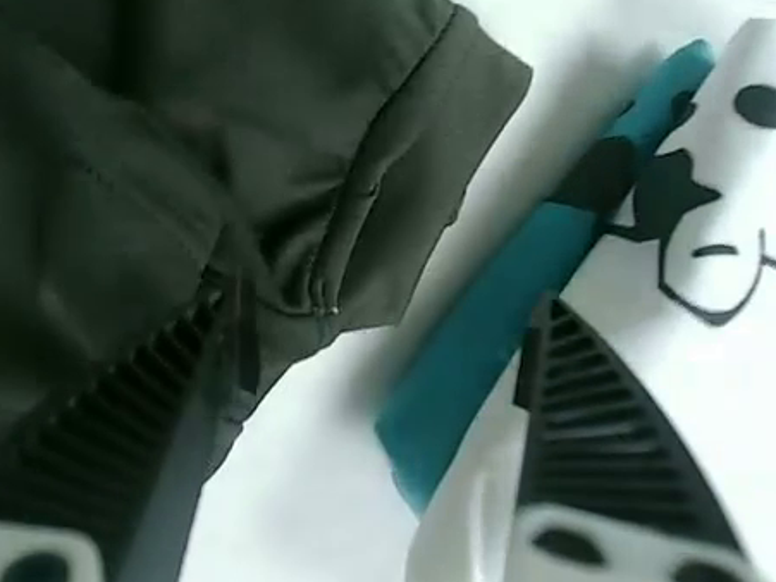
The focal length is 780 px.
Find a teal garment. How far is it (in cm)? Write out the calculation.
Pixel: (427, 415)
Edges: (394, 471), (673, 53)
Apparent size = √((673 − 394)² + (471 − 53)²) = 503 px
True size ≈ 12.5 cm
Depth = focal length × true size / apparent size = 780 × 12.5 / 503 = 19.4 cm
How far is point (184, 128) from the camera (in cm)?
18.0
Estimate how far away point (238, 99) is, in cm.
18.1
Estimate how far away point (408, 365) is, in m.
0.20
